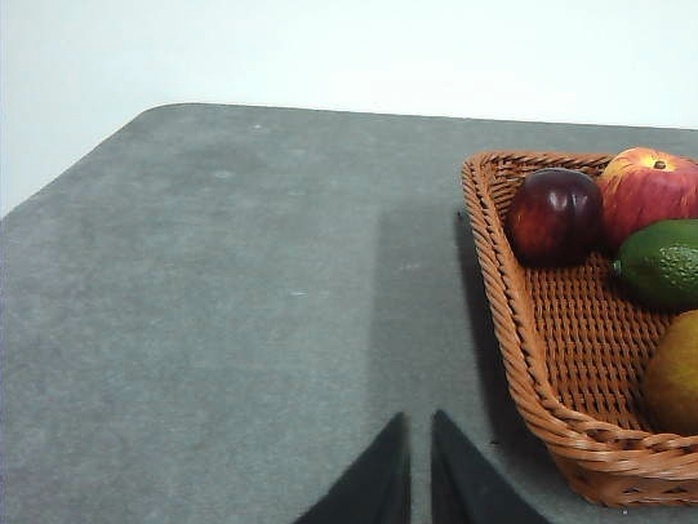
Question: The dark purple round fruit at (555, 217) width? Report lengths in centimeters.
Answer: 6.0 cm wide.

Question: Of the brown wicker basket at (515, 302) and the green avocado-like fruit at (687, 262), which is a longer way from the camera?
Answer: The green avocado-like fruit is more distant.

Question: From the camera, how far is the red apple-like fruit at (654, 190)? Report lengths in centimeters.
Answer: About 36.9 cm.

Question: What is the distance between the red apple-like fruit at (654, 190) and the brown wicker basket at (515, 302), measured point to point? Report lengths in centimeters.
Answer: 15.8 cm or so.

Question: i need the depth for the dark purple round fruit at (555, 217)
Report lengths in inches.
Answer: Looks like 14.4 in.

